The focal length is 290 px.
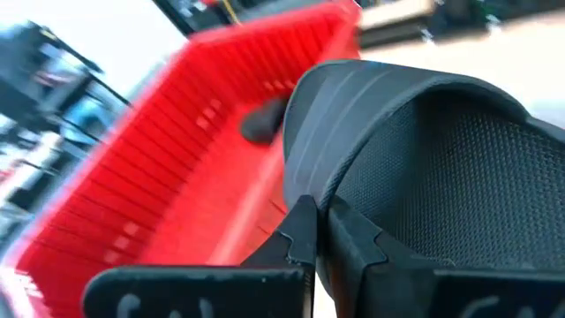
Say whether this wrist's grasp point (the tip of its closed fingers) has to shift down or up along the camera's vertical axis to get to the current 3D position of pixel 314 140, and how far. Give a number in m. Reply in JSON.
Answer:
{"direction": "up", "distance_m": 0.028}

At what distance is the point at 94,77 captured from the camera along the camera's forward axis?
2788 millimetres

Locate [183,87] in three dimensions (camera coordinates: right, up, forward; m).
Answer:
(-0.238, 0.174, 0.664)

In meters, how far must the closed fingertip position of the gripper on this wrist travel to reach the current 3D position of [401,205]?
0.054

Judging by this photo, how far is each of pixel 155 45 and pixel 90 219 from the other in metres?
4.298

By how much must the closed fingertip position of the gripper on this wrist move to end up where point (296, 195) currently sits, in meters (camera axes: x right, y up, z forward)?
(-0.006, 0.005, 0.006)

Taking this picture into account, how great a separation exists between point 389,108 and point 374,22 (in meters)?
0.776

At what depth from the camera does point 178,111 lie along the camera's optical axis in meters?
0.661

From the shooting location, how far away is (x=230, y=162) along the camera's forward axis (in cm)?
68.6

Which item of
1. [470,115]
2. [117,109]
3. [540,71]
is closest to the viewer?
[470,115]

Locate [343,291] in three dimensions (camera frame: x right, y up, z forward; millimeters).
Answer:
(14, -30, 66)

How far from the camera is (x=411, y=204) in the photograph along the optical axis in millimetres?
137

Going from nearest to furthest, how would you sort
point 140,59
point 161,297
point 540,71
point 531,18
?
point 161,297 → point 540,71 → point 531,18 → point 140,59

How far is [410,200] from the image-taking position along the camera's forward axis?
137mm

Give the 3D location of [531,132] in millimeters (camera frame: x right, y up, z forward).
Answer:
(97, 12, 111)

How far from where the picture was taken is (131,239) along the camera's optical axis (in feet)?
2.001

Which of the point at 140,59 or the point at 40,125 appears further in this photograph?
the point at 140,59

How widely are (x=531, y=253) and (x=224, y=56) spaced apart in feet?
2.131

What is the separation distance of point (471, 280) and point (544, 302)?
0.010 meters

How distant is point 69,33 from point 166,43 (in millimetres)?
1185

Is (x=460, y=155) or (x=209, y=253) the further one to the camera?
(x=209, y=253)

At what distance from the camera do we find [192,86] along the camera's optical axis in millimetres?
680

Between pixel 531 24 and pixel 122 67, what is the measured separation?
4.447 meters

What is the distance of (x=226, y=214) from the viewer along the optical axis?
0.596m

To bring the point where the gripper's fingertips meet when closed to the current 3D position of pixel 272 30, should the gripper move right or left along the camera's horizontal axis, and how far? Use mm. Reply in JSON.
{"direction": "left", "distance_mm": 34}

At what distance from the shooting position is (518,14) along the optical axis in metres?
0.495

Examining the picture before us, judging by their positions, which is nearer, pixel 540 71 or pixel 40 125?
pixel 540 71
